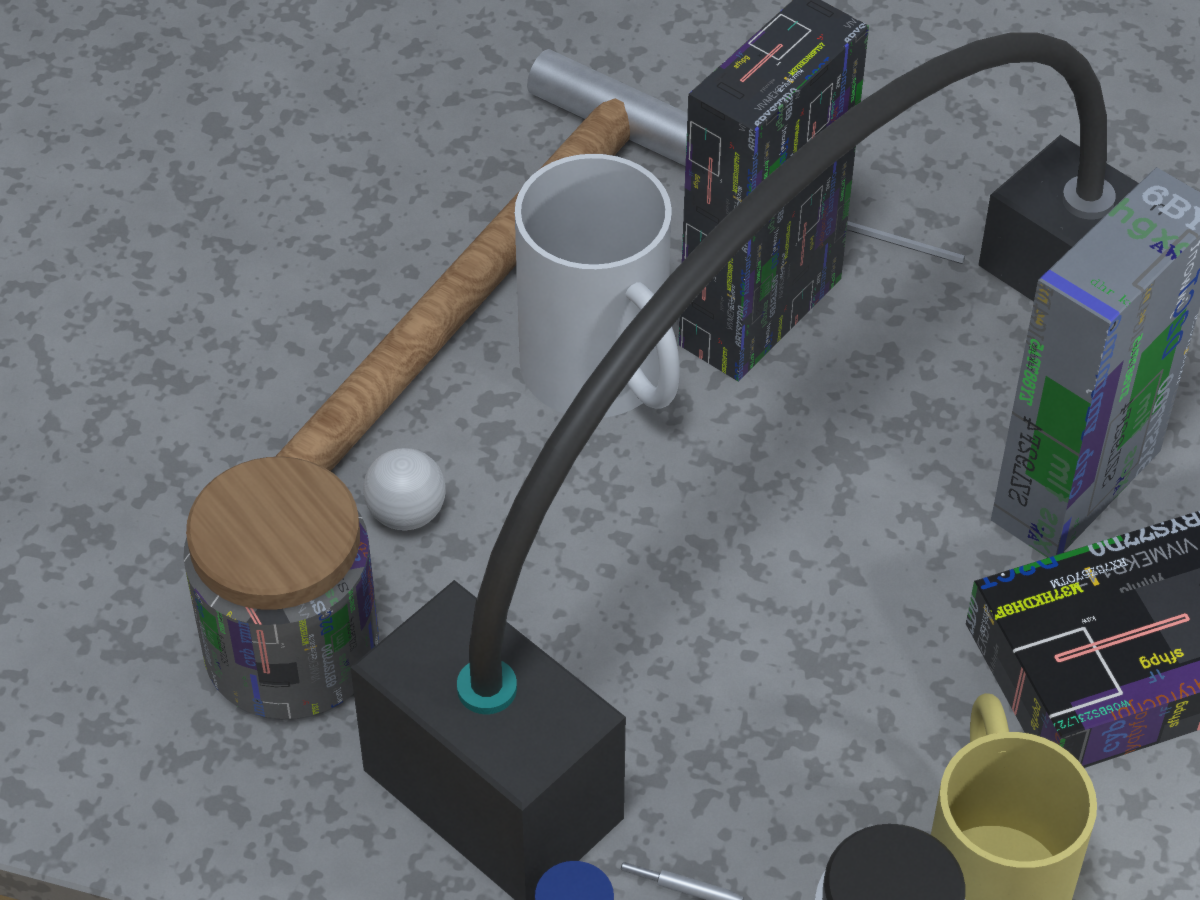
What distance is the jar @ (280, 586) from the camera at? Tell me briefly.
The camera is 1.17 meters from the jar @ (280, 586).
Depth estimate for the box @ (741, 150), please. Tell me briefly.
Roughly 1.25 meters from the viewpoint.
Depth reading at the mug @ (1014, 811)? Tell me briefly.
It's 1.20 meters away.
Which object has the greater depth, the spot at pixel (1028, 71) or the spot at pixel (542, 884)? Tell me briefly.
The farther one is the spot at pixel (1028, 71).
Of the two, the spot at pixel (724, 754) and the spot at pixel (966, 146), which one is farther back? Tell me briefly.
Looks like the spot at pixel (966, 146).
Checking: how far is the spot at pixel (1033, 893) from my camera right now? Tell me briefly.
Roughly 1.13 meters from the viewpoint.
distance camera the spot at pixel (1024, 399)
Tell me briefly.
Roughly 1.24 meters from the viewpoint.
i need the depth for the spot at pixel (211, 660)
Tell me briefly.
I'd estimate 1.23 meters.
